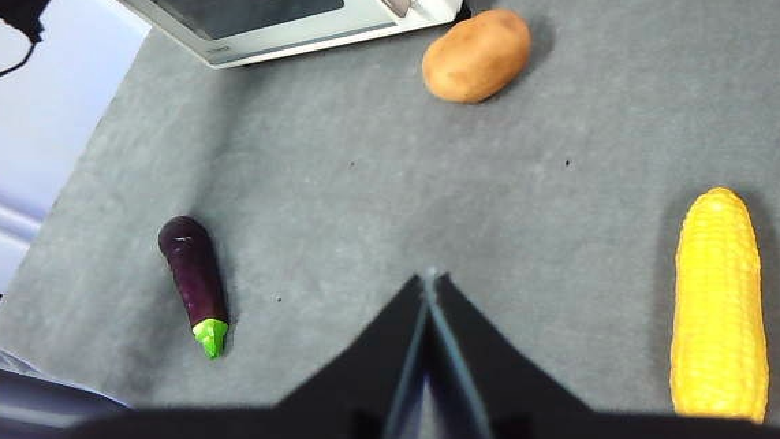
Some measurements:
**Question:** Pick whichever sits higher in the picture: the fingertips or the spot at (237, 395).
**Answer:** The fingertips.

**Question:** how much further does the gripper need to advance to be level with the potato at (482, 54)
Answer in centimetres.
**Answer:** 36.0 centimetres.

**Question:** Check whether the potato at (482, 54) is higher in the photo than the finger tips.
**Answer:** Yes.

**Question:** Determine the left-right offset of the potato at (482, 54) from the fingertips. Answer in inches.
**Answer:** Right: 1.5 inches.

